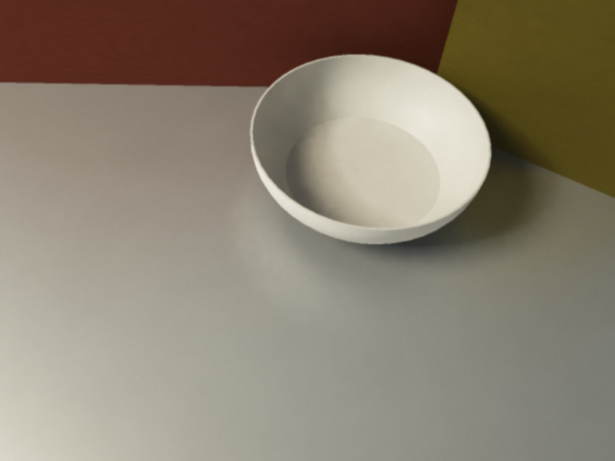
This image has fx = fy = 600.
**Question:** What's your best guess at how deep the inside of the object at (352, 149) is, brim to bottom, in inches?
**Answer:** 1.4

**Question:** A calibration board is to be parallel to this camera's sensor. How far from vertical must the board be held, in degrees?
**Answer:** 54

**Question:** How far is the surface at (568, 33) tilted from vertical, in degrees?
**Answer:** 0

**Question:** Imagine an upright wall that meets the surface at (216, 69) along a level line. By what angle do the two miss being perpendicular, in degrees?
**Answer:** 90

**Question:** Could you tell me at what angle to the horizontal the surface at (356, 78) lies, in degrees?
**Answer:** 67

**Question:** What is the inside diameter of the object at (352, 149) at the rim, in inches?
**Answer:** 5.4

